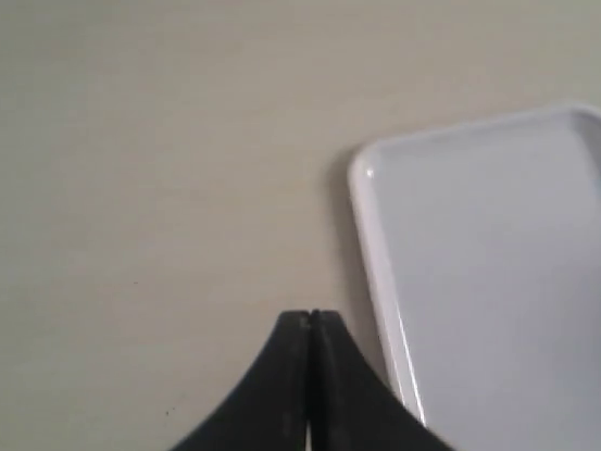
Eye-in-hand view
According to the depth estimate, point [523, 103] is 0.410 m from the camera.
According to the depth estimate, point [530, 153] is 0.395 m from the camera.
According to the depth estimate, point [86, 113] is 0.453 m from the camera.
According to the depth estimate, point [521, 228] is 0.379 m from the camera.
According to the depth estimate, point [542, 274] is 0.368 m from the camera.
